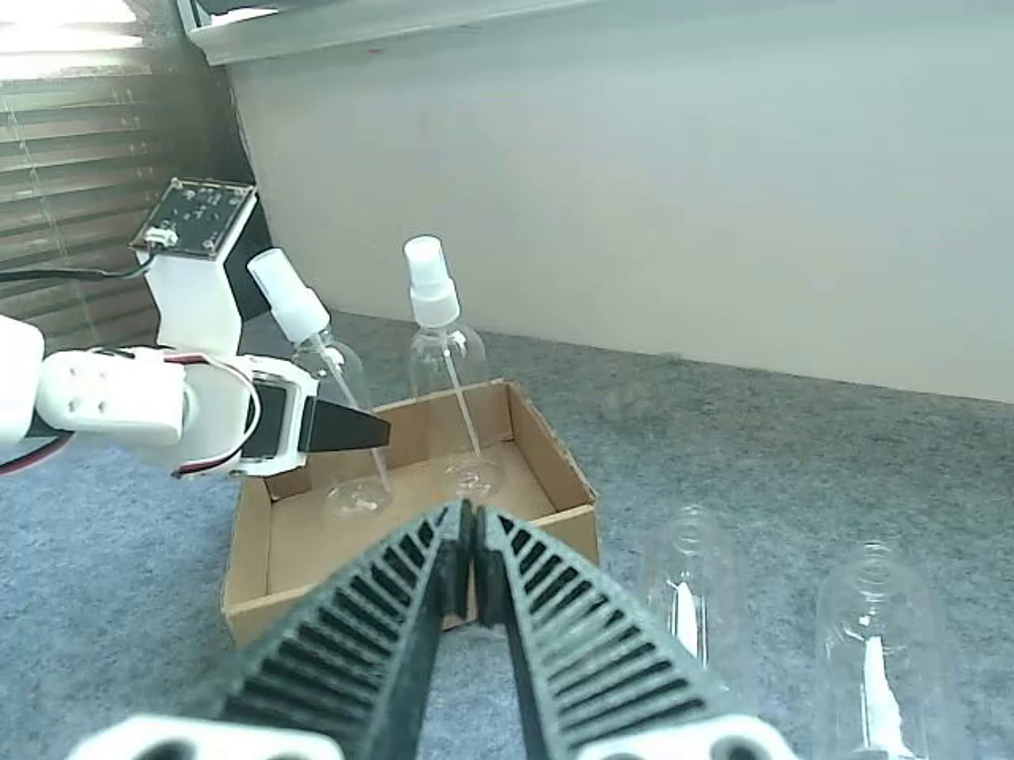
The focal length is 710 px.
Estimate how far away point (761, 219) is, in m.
0.432
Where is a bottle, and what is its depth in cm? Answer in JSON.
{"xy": [449, 352], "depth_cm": 35.7}
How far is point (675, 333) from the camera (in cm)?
50.4
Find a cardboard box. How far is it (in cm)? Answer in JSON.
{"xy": [290, 542], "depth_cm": 37.5}
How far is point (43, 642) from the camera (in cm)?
32.9
